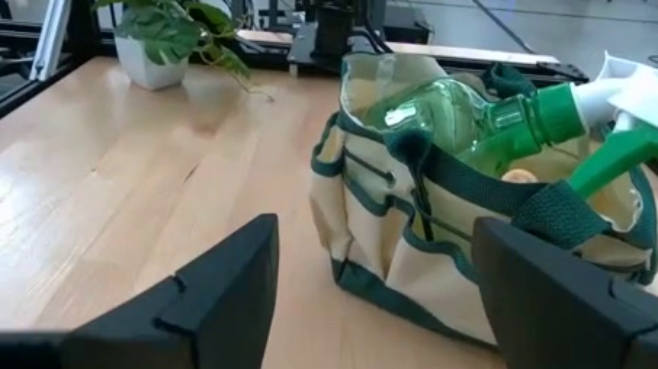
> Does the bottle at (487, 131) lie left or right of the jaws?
That's right.
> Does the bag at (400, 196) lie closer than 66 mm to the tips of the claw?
No
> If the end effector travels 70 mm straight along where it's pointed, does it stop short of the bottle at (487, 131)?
Yes
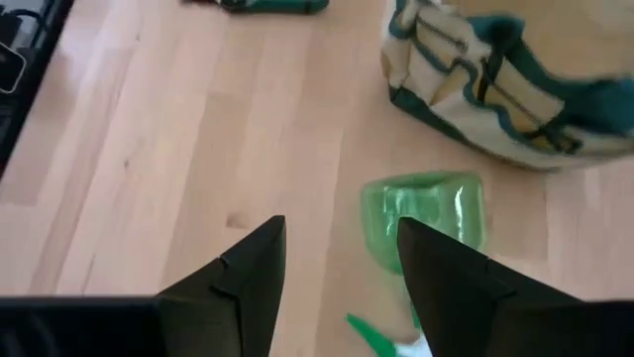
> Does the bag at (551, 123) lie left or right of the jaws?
That's right.
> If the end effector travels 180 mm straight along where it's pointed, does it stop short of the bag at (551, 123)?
No
